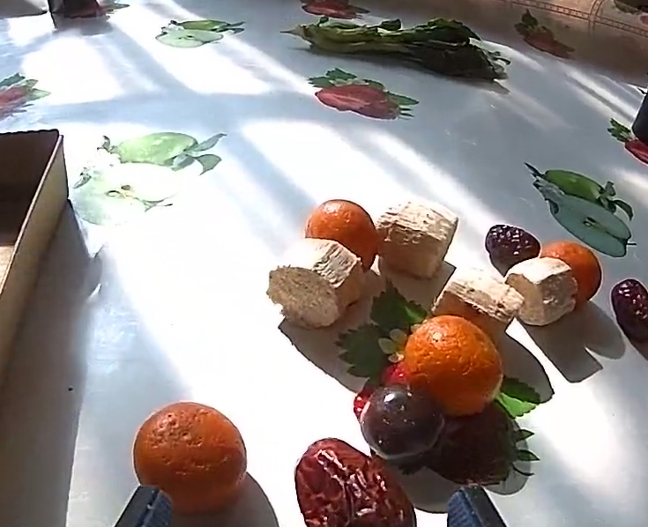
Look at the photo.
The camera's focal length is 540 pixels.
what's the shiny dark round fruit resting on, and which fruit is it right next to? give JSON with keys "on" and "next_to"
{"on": "patterned tablecloth", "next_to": "orange citrus fruit"}
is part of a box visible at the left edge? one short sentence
Yes, part of a box is visible at the left edge.
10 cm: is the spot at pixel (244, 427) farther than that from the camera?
yes
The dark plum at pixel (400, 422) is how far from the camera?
Around 16.2 cm.
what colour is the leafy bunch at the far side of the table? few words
dark green
